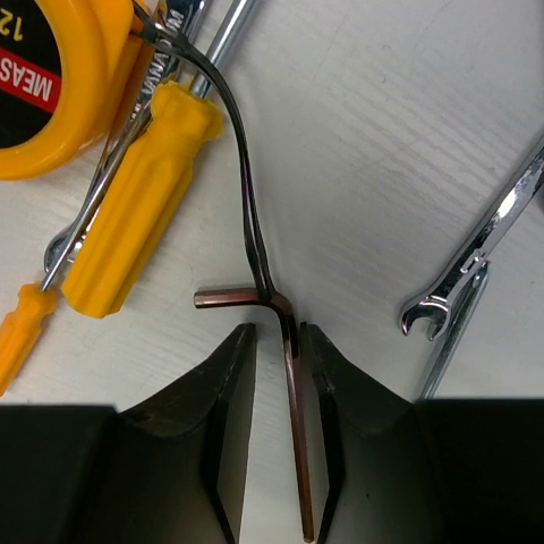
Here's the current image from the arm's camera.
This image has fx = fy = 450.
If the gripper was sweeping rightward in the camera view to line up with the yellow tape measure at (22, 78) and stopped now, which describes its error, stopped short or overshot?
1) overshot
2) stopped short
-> 1
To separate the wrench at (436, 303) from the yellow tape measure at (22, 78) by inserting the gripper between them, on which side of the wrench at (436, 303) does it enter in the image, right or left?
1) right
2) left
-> 2
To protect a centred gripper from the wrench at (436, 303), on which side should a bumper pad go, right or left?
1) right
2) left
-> 1
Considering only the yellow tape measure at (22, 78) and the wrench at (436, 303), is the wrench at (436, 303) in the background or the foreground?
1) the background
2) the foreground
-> 1
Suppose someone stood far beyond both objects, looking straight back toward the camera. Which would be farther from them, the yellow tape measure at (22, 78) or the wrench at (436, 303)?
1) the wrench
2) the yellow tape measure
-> 2
